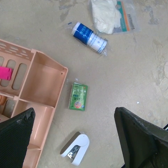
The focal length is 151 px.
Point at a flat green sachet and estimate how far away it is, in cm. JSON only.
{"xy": [78, 96], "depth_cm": 32.5}
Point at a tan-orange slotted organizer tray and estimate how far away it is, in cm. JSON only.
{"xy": [44, 73], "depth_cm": 32.7}
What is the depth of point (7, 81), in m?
0.308
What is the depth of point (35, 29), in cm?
33.3
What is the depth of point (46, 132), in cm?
28.2
